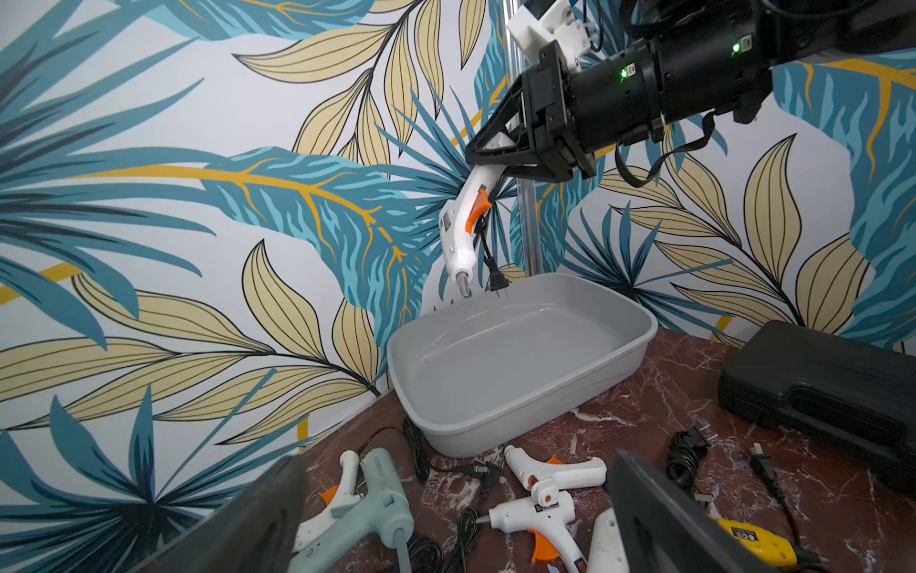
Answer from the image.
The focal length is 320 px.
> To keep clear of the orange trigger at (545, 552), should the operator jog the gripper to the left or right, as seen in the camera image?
left
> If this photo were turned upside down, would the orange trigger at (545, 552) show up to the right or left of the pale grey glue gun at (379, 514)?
left
